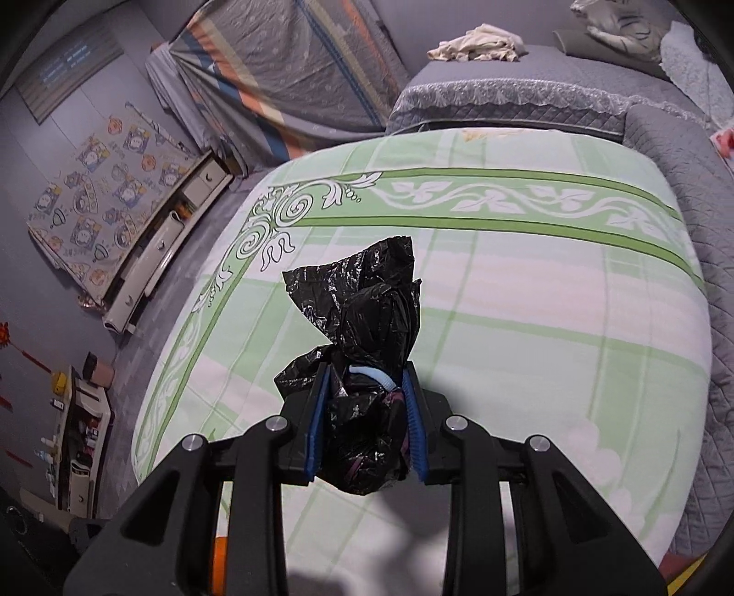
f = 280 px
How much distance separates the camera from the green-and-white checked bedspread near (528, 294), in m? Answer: 0.209
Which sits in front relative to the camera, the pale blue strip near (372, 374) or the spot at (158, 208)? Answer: pale blue strip near (372, 374)
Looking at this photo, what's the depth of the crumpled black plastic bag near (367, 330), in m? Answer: 0.122
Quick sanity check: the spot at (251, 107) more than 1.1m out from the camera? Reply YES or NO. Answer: YES
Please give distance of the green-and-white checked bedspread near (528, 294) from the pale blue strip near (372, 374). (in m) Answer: 0.167
